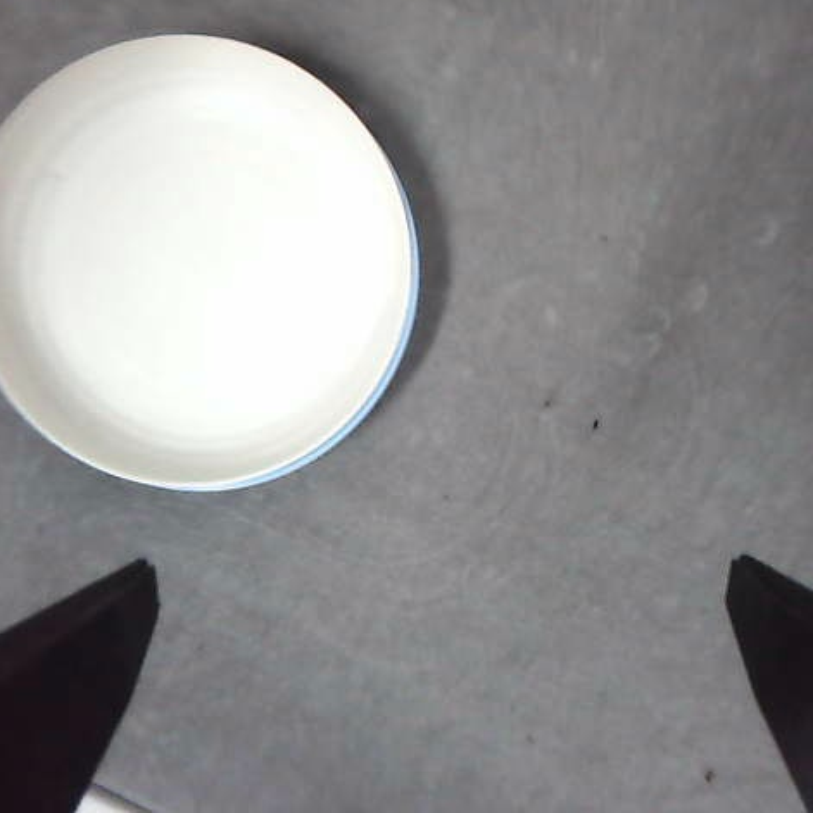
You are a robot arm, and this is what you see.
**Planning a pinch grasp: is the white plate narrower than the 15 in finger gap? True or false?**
True.

